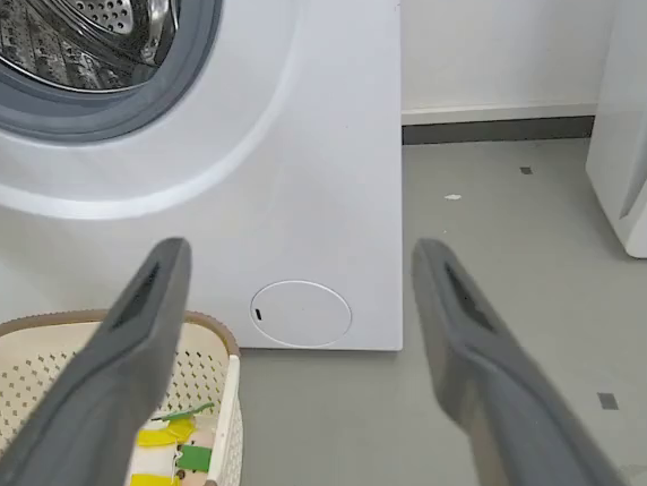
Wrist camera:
Point (87, 65) and point (453, 197): which of them is farther from the lens?
Options: point (87, 65) | point (453, 197)
point (453, 197)
the camera and point (1, 355) less than 30 centimetres apart?
Options: No | Yes
No
Find the depth of point (123, 144).
Options: 170.1 centimetres | 93.1 centimetres | 310.5 centimetres | 51.0 centimetres
51.0 centimetres
Camera-to-point (204, 226) range?
Options: 54.2 centimetres | 105.7 centimetres
54.2 centimetres
Let me know the depth of point (103, 383).
Options: 7.6 centimetres | 4.1 centimetres
7.6 centimetres
